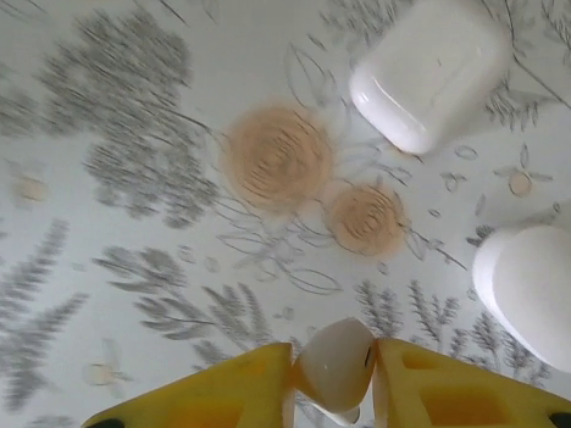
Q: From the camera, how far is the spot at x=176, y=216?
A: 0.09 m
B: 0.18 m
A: B
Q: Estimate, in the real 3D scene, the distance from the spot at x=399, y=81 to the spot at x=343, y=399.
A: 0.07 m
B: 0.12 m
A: B
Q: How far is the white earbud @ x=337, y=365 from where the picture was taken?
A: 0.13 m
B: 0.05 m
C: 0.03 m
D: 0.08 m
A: D
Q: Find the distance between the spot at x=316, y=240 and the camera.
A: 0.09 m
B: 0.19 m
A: B
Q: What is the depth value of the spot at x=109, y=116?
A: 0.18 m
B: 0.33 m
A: A
